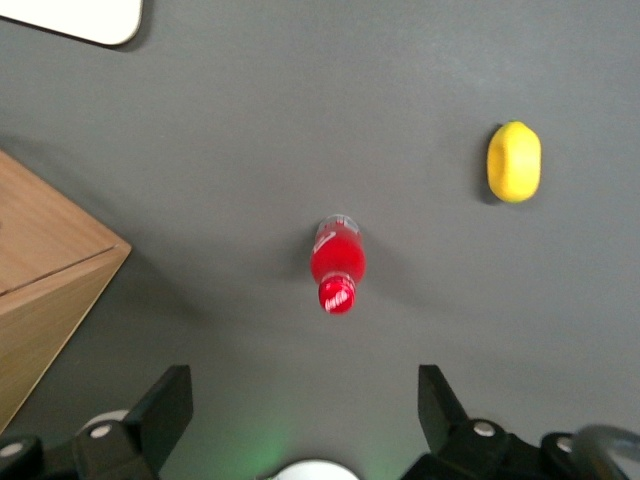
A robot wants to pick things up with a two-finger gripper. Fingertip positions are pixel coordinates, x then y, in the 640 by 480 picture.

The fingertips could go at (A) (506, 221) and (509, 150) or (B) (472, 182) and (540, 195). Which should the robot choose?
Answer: B

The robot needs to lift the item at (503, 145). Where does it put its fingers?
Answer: [[476, 182], [545, 148]]

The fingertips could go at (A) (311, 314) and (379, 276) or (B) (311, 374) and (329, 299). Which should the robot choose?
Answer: A

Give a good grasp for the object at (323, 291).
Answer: [[305, 284], [366, 283]]

